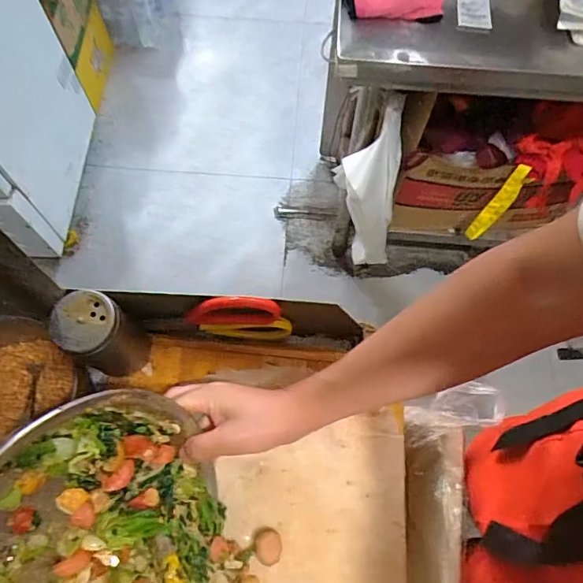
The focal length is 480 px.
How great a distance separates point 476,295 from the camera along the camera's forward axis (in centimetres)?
35.1

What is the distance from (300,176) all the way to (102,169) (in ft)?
2.04

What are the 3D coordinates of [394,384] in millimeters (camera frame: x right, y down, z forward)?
(84, 77, 391)

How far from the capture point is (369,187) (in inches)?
39.49

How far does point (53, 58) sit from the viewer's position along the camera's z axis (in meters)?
1.25

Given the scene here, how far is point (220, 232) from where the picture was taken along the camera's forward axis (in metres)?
1.47

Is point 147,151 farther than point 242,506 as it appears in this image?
Yes

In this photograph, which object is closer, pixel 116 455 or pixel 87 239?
pixel 116 455

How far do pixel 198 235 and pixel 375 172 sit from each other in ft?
2.12

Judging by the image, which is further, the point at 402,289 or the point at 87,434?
the point at 402,289

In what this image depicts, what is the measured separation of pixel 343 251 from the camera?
1408 mm

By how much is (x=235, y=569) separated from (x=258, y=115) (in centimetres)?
143.9

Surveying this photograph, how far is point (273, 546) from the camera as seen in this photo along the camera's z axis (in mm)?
464

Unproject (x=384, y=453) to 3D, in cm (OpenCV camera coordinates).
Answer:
(10.0, 17.3, 51.0)

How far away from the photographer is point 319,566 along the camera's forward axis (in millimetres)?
463

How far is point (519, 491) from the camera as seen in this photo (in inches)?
20.11

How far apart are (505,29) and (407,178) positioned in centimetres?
36.6

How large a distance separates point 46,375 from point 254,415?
270 millimetres

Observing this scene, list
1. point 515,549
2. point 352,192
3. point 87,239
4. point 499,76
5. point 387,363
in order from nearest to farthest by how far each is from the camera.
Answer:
point 387,363 → point 515,549 → point 499,76 → point 352,192 → point 87,239

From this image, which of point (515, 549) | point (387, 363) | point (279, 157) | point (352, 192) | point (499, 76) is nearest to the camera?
point (387, 363)

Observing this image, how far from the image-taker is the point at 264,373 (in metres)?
0.54

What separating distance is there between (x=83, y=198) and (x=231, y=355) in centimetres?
110.1

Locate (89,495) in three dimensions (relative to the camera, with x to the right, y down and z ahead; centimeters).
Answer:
(-17.9, 18.1, 42.2)
